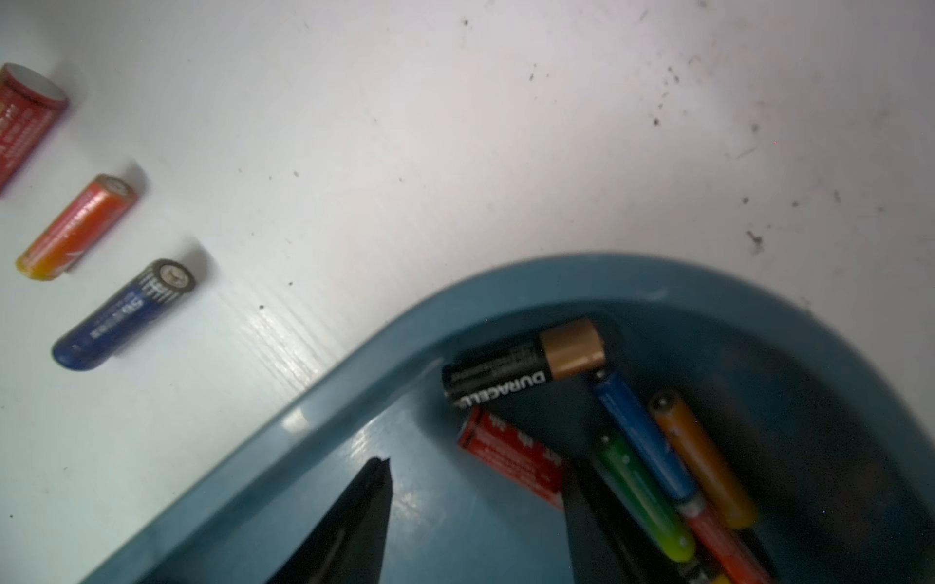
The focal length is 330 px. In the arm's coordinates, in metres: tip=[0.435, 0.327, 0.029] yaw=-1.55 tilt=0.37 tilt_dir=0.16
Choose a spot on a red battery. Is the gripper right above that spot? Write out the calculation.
Red battery: at (511, 453)
Where the gripper would land: (470, 463)
Error right in the image: about 0.013 m
Error up in the image: about 0.003 m
Image right, in the arm's axes = (cos(yaw), sin(yaw)) = (cos(-1.55), sin(-1.55)) = (0.021, -1.000)
Image up, in the arm's axes = (-sin(yaw), cos(yaw)) = (1.000, 0.021)
Move = error right * image right + error up * image up = 0.013 * (0.021, -1.000) + 0.003 * (1.000, 0.021) = (0.003, -0.013) m
Goal = tip + move = (0.435, 0.327) + (0.003, -0.013) = (0.438, 0.314) m
Length of the move = sqrt(0.003^2 + (-0.013)^2) = 0.013 m
Lined up (within 0.02 m)? 0.013 < 0.02, so yes
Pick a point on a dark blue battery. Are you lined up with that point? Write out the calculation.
Dark blue battery: at (163, 282)
Where the gripper would land: (470, 463)
Error right in the image: about -0.099 m
Error up in the image: about 0.051 m
Image right, in the arm's axes = (cos(yaw), sin(yaw)) = (cos(-1.55), sin(-1.55)) = (0.021, -1.000)
Image up, in the arm's axes = (-sin(yaw), cos(yaw)) = (1.000, 0.021)
Move = error right * image right + error up * image up = -0.099 * (0.021, -1.000) + 0.051 * (1.000, 0.021) = (0.049, 0.100) m
Goal = tip + move = (0.435, 0.327) + (0.049, 0.100) = (0.484, 0.427) m
Length of the move = sqrt(0.049^2 + 0.100^2) = 0.111 m
Lined up (within 0.02 m)? 0.111 >= 0.02, so no
